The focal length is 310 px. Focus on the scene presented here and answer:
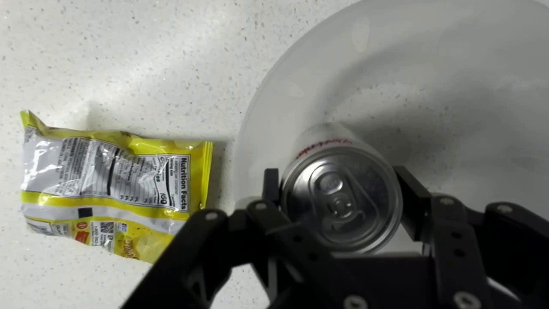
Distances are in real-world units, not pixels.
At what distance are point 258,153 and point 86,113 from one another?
158 millimetres

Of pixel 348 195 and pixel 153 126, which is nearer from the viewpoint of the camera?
pixel 348 195

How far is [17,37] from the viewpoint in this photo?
0.271m

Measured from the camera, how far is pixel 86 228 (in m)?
0.251

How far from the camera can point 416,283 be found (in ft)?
0.285

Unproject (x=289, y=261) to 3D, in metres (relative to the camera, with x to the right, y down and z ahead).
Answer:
(0.003, 0.030, 0.088)

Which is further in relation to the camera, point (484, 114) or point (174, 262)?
point (484, 114)

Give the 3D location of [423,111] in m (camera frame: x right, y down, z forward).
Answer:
(0.112, -0.033, 0.241)

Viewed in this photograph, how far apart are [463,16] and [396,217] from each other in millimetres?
164

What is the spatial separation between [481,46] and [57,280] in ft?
1.454

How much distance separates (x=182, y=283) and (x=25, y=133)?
0.224 meters

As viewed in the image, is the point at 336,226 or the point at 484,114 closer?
the point at 336,226

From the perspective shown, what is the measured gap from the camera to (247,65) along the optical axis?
250 mm

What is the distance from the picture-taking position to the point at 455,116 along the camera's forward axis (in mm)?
238

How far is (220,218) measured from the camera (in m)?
0.115

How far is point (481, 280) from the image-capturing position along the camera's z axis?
0.077 meters

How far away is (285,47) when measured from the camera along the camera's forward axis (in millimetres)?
243
